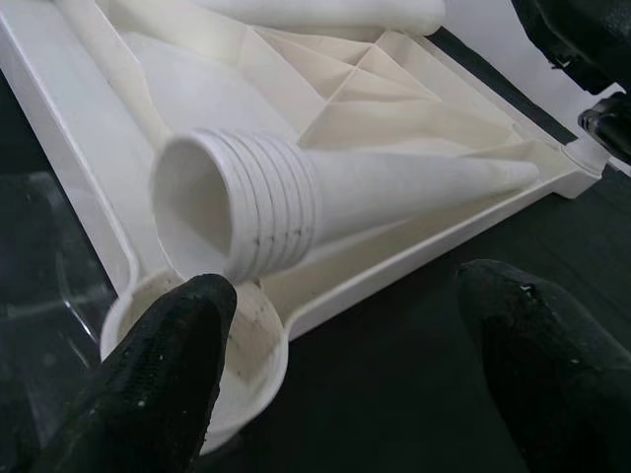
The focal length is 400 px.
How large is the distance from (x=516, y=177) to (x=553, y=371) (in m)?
0.301

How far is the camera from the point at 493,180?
28.6 centimetres

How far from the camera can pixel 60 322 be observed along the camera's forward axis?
0.152m

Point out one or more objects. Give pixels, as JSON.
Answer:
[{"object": "empty corner socket", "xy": [246, 364]}]

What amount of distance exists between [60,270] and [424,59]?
0.438 meters

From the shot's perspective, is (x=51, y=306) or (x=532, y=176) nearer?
(x=51, y=306)

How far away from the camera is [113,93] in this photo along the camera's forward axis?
0.232m

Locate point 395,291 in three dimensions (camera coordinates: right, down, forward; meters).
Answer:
(0.041, 0.031, 0.228)

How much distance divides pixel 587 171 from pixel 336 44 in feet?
0.921

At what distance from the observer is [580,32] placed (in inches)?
5.25

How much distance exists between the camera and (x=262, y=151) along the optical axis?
111 millimetres

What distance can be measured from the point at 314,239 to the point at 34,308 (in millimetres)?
116

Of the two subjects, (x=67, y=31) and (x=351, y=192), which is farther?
(x=67, y=31)

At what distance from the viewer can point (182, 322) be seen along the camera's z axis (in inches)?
2.86

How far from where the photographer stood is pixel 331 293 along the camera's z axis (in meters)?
0.168

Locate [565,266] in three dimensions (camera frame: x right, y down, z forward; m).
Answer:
(0.201, 0.025, 0.333)

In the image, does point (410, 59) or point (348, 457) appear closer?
point (348, 457)

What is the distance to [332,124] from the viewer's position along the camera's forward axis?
284 mm
